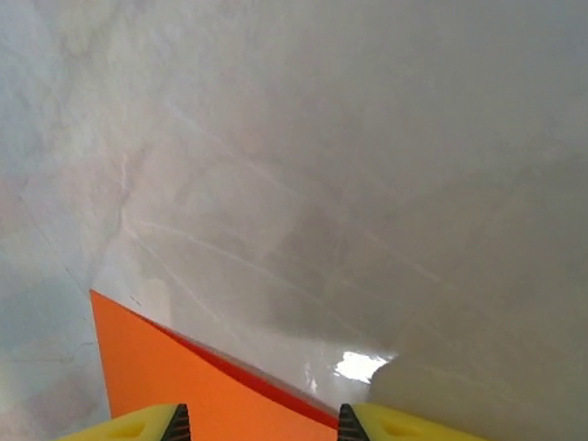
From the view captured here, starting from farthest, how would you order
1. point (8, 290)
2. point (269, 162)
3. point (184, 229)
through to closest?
point (8, 290) > point (184, 229) > point (269, 162)

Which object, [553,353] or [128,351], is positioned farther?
[128,351]

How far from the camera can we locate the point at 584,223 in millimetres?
64

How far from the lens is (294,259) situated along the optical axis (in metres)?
0.09

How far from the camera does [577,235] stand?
0.07 m

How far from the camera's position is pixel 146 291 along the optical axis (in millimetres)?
128

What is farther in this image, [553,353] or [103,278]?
[103,278]

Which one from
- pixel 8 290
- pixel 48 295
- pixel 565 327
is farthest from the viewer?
pixel 8 290

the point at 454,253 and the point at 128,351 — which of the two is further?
the point at 128,351

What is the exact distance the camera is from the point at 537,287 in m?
0.07

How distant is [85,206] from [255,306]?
6.2 centimetres

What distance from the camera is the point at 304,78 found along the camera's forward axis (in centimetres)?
8.2

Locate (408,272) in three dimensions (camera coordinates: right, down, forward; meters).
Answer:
(0.018, 0.008, 0.081)

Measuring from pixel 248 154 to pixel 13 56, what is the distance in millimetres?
87

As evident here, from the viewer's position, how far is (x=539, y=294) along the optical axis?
7.0cm

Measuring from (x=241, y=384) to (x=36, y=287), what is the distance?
99mm

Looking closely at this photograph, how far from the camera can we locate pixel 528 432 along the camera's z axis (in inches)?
3.01

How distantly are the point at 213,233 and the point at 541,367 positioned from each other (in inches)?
2.53

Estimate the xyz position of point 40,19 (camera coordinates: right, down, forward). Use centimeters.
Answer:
(-6.3, -5.0, 12.1)

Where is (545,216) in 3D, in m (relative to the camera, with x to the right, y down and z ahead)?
(0.032, 0.000, 0.067)

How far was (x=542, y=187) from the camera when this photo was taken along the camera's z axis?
0.216 ft

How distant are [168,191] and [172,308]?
1.24 inches

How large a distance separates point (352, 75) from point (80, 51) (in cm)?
7.2
